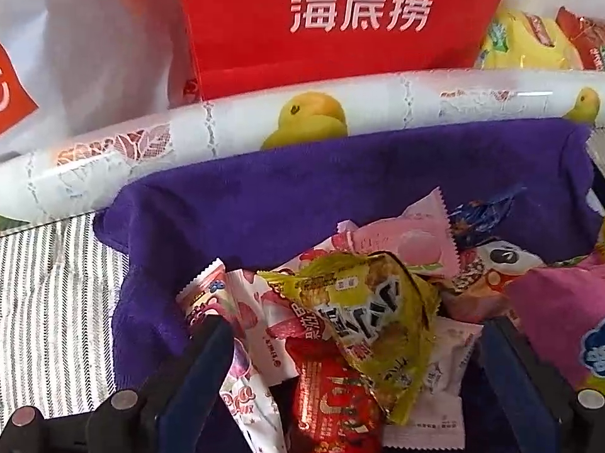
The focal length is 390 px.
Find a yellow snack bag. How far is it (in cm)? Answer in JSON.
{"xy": [364, 317], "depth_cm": 13.3}
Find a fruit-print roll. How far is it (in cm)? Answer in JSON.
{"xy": [300, 114], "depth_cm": 21.8}
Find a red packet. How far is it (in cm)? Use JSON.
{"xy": [336, 411], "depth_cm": 15.8}
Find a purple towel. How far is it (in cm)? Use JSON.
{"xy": [300, 210], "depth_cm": 24.1}
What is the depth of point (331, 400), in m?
0.16
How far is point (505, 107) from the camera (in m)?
0.26
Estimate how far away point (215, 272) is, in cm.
19.7
